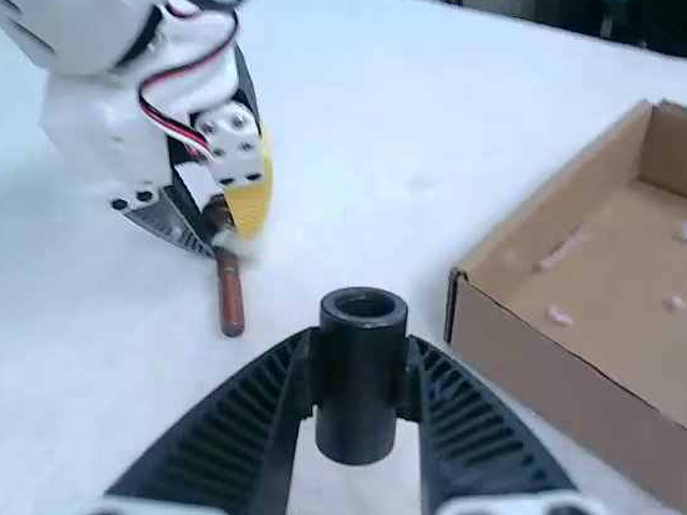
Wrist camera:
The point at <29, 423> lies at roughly 213 mm from the camera.
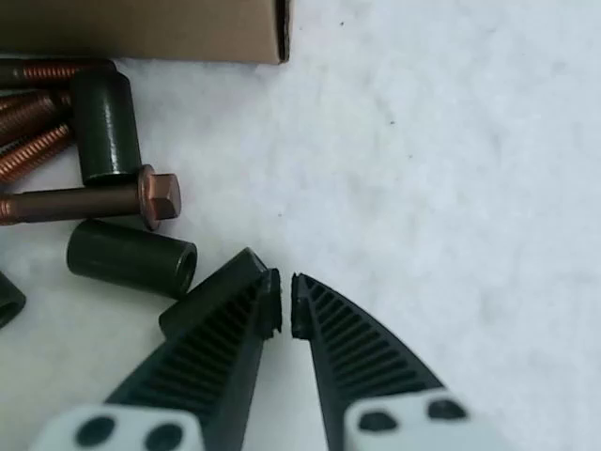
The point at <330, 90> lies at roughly 139 mm from the camera.
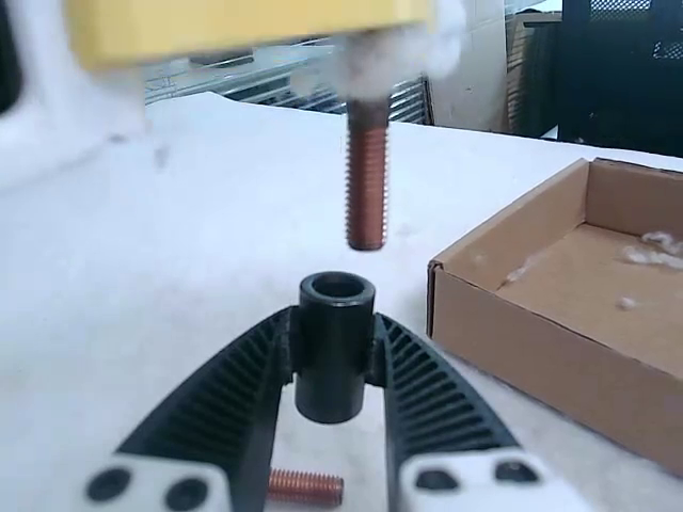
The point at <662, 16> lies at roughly 577 mm from the camera.
